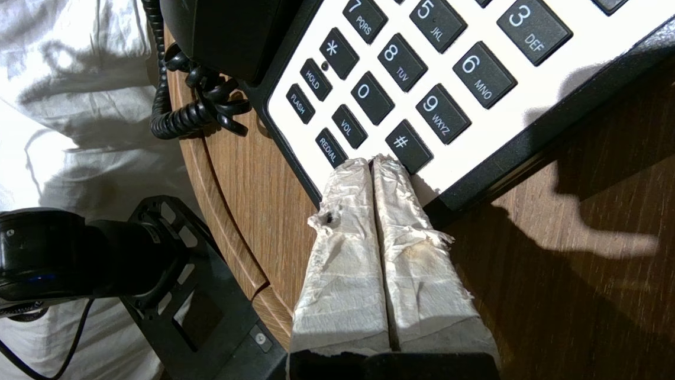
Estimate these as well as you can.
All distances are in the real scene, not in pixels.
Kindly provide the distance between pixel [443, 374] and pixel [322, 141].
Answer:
About 10.3 centimetres.
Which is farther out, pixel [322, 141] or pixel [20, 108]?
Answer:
Pixel [20, 108].
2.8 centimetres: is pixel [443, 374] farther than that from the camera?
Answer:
Yes.
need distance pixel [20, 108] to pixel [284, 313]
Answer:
About 35.5 centimetres.
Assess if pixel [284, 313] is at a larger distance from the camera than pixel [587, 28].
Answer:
Yes.
